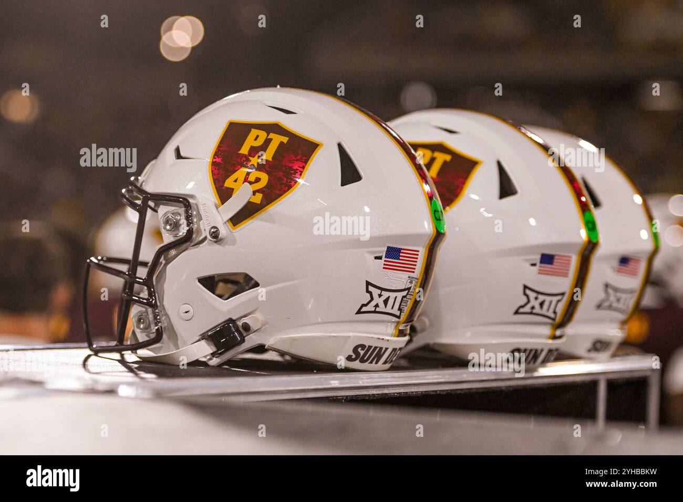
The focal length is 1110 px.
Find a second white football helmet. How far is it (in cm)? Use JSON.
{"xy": [499, 236], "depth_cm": 113.2}
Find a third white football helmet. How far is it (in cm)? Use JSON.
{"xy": [613, 247], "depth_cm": 126.0}
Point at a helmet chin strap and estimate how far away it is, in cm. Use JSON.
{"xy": [208, 345], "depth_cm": 100.6}
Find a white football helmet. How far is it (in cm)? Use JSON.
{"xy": [280, 236], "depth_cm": 99.6}
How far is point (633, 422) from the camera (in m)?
1.291
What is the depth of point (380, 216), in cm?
100.4
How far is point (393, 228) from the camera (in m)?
1.001
